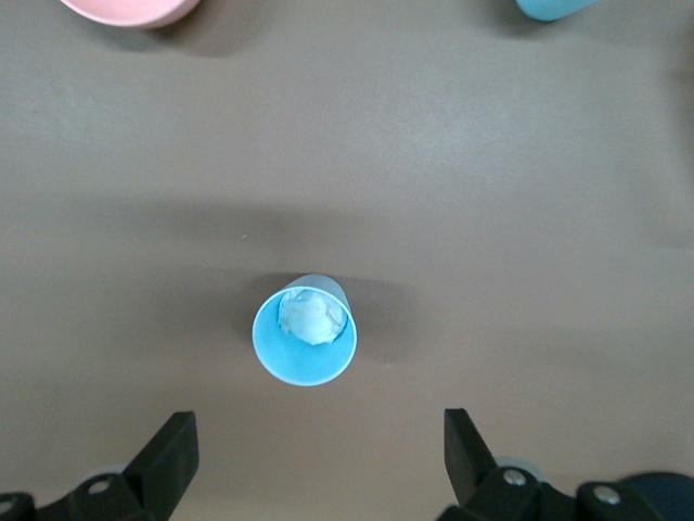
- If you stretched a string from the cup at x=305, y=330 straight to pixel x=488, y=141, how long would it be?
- roughly 0.222 m
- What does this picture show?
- A light blue cup with a crumpled white item inside stands on a plain grey surface, with black gripper fingers reaching in from below.
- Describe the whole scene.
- Seen from above, a blue cup holding something pale and crumpled sits near the middle of a smooth grey-beige surface. Two black gripper fingers stand apart at the bottom corners. Part of a pink, rounded object shows at the top left, and part of another blue object shows at the top right.
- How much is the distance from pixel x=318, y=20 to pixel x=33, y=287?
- roughly 0.349 m
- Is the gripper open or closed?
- It is open.
